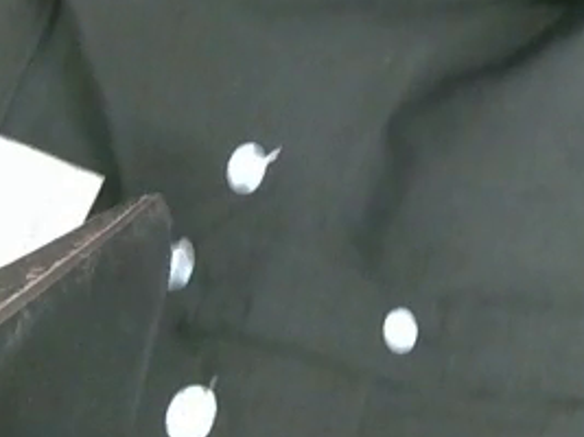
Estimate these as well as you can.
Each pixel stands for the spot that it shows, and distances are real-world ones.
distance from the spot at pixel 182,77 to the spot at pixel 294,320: 7.4cm
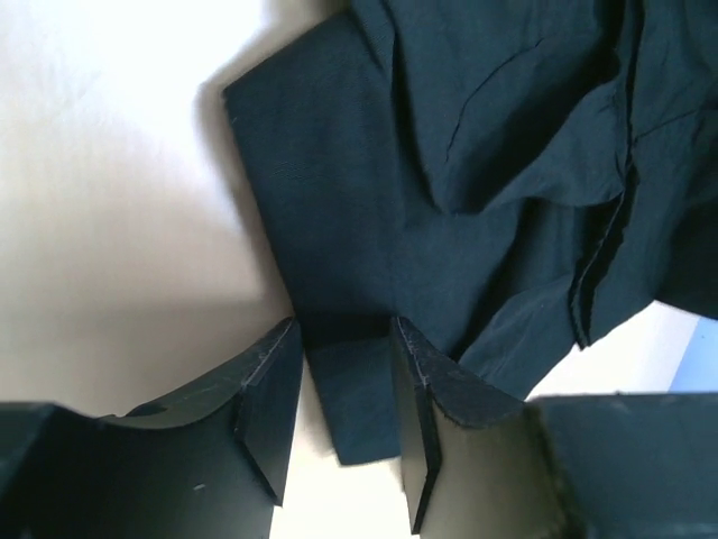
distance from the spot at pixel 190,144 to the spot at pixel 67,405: 7.4cm
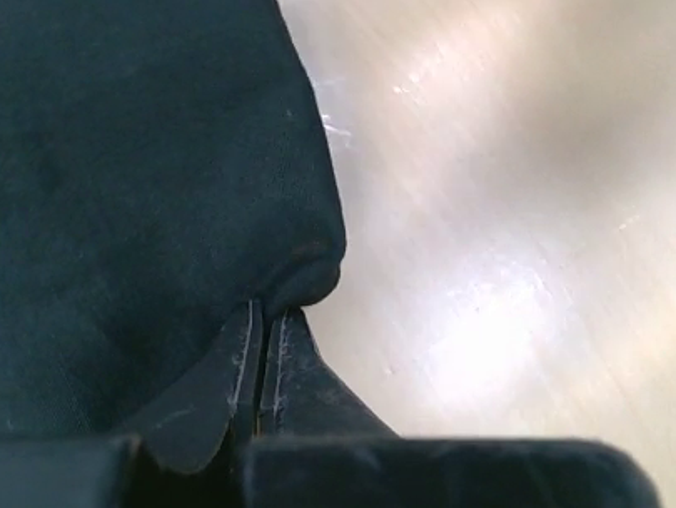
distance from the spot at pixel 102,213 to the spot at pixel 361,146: 6.6cm
